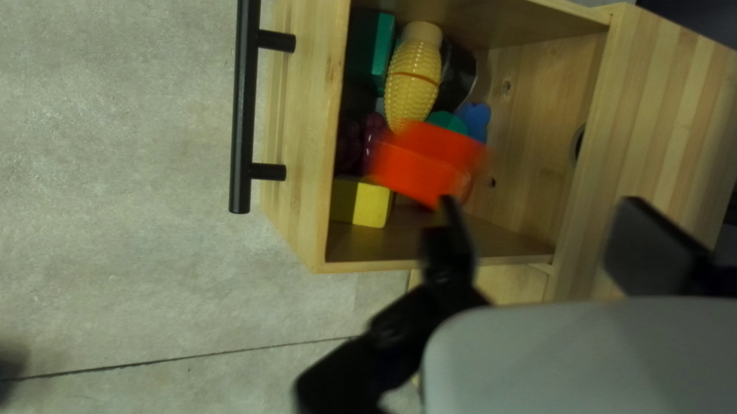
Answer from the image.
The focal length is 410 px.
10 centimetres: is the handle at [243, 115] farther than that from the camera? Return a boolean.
true
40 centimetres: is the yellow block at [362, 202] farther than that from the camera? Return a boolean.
false
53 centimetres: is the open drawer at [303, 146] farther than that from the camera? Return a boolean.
false
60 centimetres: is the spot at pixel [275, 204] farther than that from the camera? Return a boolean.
false
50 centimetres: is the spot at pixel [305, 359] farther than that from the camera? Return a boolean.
false
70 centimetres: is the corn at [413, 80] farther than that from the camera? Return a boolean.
false
